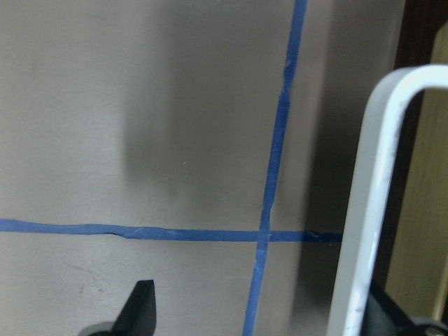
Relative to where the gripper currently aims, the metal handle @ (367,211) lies 2.1 in right and 1.5 in up.
